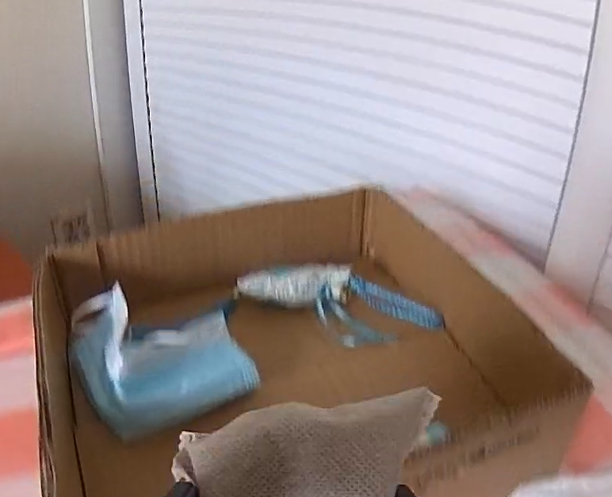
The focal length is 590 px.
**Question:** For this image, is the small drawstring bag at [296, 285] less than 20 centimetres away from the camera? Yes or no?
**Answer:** no

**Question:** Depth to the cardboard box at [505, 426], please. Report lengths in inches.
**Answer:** Depth: 9.2 inches.

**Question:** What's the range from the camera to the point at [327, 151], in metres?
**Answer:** Around 0.722 metres.

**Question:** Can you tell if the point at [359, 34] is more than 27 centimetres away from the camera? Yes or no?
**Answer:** yes

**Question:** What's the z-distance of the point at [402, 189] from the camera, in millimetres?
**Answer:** That's 651 millimetres.

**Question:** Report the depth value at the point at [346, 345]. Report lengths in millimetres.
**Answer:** The camera is 368 millimetres from the point at [346, 345].

